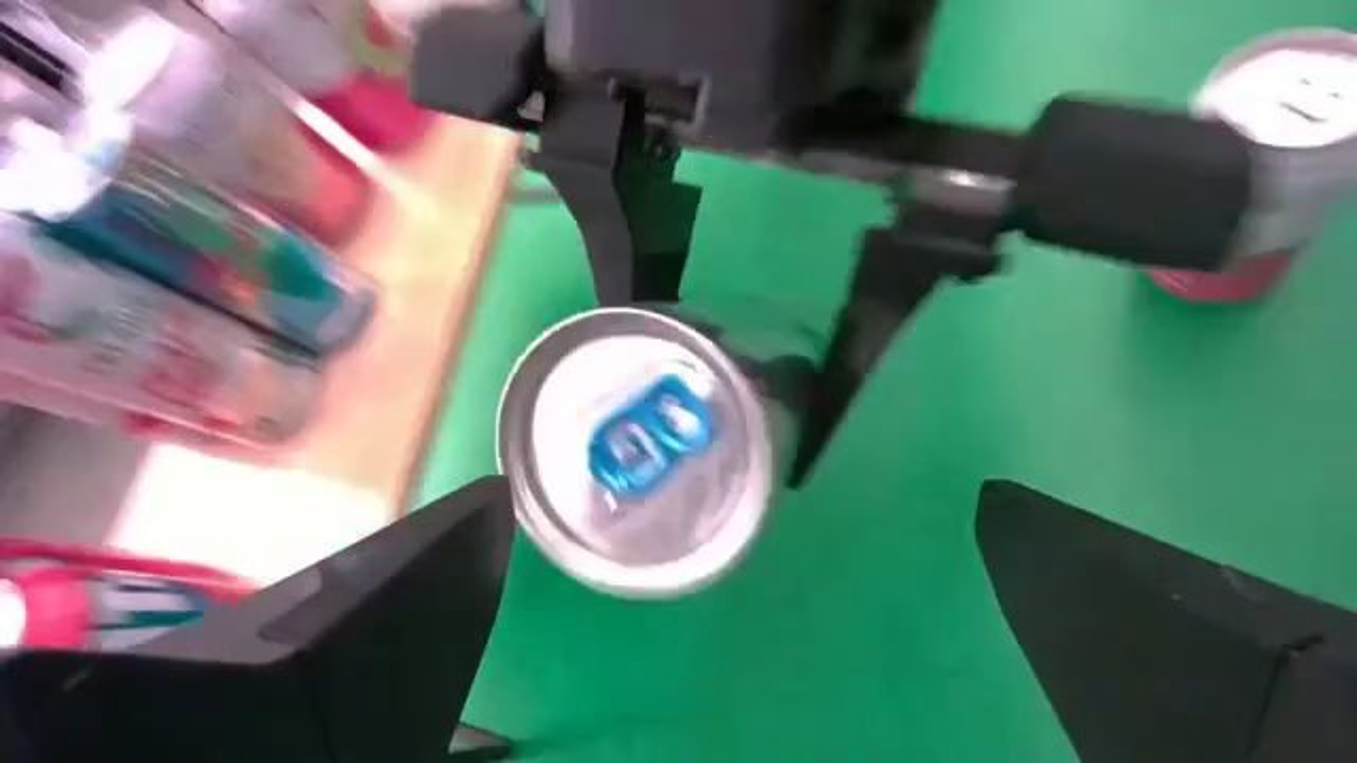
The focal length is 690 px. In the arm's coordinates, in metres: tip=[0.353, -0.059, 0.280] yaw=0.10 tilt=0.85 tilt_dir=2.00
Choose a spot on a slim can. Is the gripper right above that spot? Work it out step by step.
Slim can: pixel (637, 446)
Going straight down, the gripper lands at: (767, 525)
Error right in the picture ≈ -0.023 m
Error up in the picture ≈ 0.015 m
Picture right, in the arm's axes = (cos(yaw), sin(yaw)) = (cos(0.10), sin(0.10)) = (0.995, 0.100)
Picture up, in the arm's axes = (-sin(yaw), cos(yaw)) = (-0.100, 0.995)
Move = error right × picture right + error up × picture up = -0.023 × (0.995, 0.100) + 0.015 × (-0.100, 0.995) = (-0.024, 0.013) m
Goal = tip + move = (0.353, -0.059) + (-0.024, 0.013) = (0.329, -0.046) m
Distance to move = √((-0.024)² + 0.013²) = 0.027 m
Lined up (within 0.02 m)? 0.027 ≥ 0.02, so no
